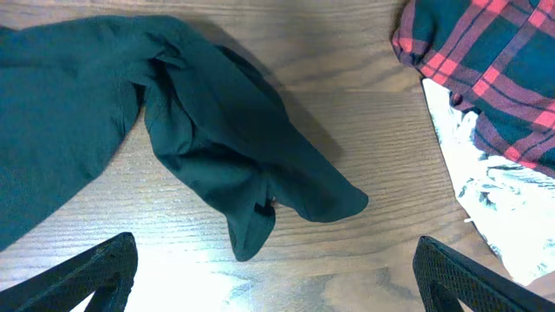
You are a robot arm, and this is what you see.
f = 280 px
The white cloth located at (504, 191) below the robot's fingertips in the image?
No.

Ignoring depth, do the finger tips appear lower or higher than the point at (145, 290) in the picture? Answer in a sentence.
In the picture, the finger tips appear higher than the point at (145, 290).

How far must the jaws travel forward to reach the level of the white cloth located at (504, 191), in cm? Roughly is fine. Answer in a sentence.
In the pointing direction, the distance still to close between the jaws and the white cloth located at (504, 191) is 15 cm.

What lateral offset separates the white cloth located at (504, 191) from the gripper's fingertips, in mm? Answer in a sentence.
Lining my fingers up with the white cloth located at (504, 191) takes a sideways move of 213 mm to the right.

